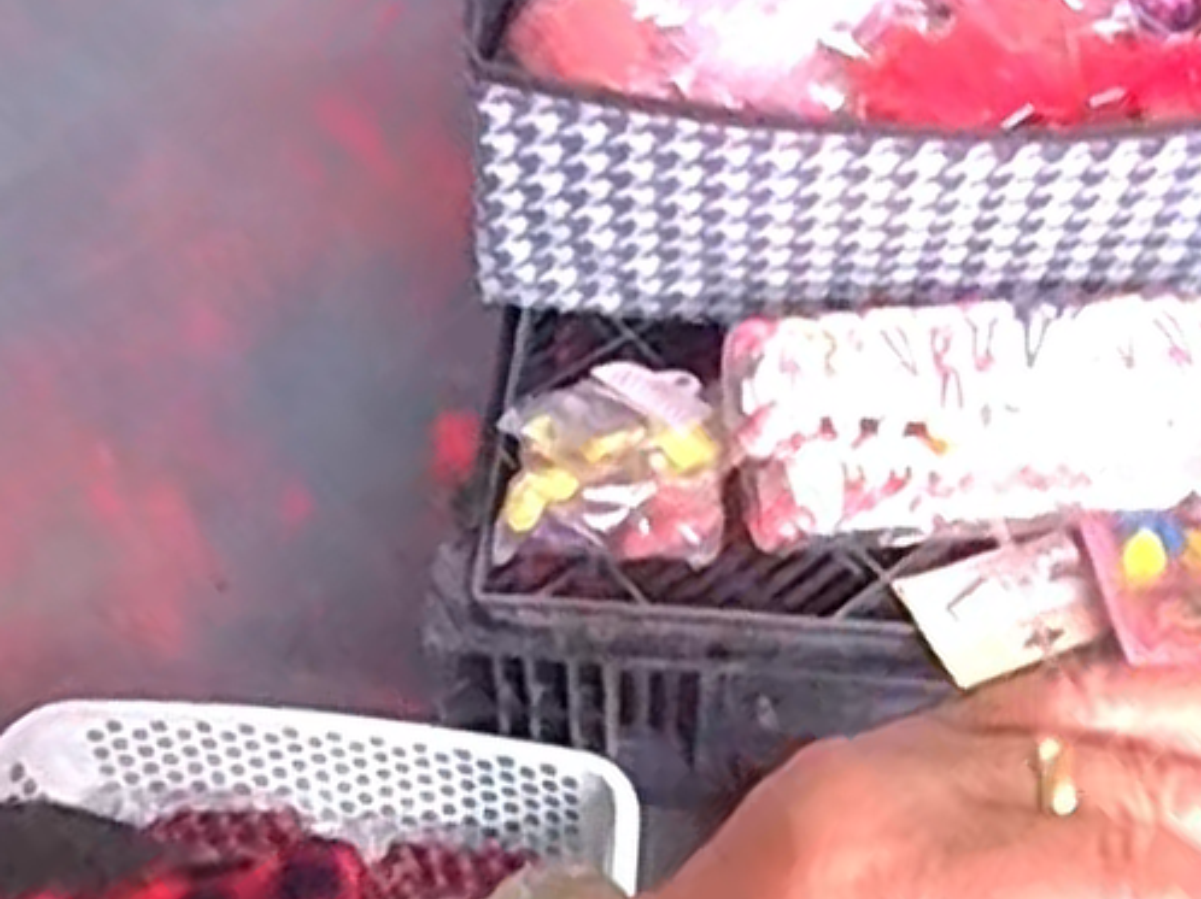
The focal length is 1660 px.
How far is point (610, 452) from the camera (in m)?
0.714
